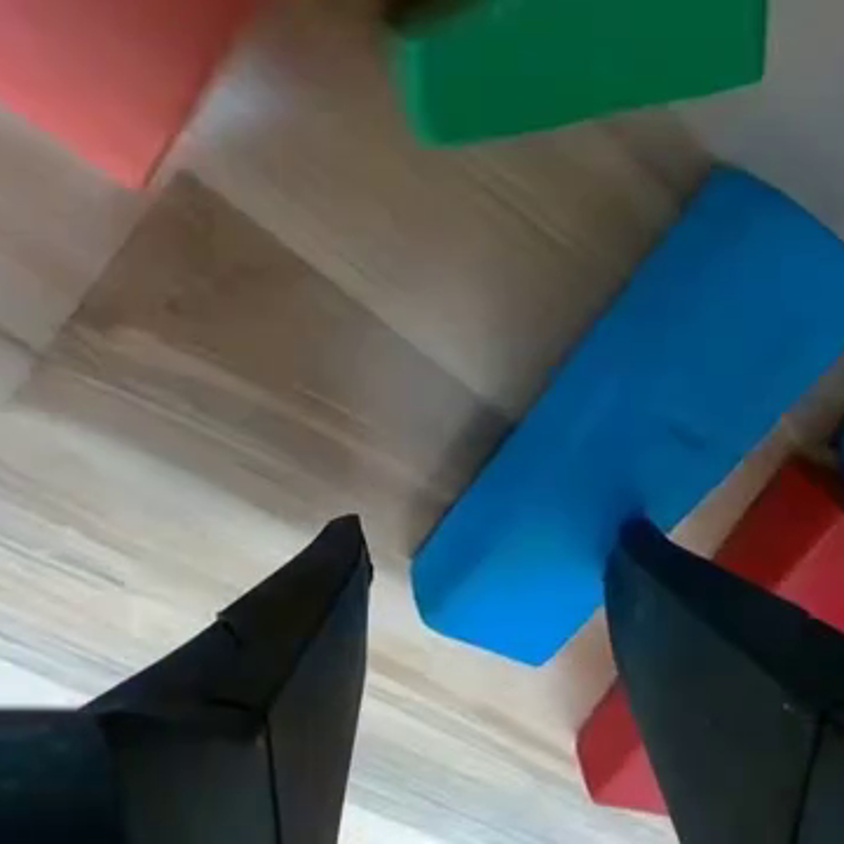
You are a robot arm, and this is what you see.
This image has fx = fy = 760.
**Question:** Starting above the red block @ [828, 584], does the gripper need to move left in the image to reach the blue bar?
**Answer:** yes

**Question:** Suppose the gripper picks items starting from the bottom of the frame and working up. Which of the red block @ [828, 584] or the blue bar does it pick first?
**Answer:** the red block

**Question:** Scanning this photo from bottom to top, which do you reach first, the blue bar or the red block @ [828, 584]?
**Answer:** the red block

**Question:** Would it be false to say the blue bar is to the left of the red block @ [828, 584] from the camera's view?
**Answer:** no

